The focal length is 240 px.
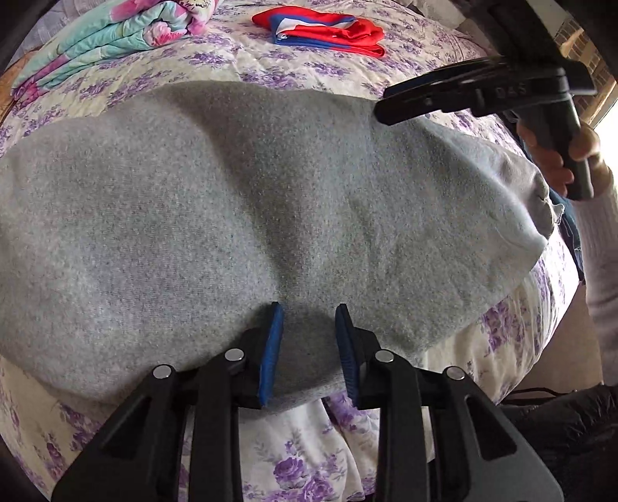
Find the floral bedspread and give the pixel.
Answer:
[514,340]

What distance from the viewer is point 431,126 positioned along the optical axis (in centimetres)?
16.6

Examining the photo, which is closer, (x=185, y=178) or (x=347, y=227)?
(x=185, y=178)

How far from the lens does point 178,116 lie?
101 mm

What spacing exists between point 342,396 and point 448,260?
0.11 metres

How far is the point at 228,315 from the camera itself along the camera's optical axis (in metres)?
0.10

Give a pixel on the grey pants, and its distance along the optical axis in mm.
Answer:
(247, 216), 115 mm

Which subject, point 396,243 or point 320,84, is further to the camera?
point 320,84

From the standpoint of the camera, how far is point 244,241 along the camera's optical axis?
4.47 inches

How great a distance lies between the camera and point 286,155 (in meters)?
0.12

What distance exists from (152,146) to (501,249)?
26.1 centimetres

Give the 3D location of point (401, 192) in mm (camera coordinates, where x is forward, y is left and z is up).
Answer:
(153, -66, 42)

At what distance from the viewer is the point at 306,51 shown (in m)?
0.26

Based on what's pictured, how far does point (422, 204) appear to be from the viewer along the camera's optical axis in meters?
0.15

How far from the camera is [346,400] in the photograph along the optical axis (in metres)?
0.11

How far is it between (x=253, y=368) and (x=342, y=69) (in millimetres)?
352

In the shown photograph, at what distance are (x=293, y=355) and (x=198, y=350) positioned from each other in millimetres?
45

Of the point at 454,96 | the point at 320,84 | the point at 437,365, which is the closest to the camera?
the point at 454,96

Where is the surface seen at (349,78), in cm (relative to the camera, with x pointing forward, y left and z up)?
(24.7, -5.6, 23.1)
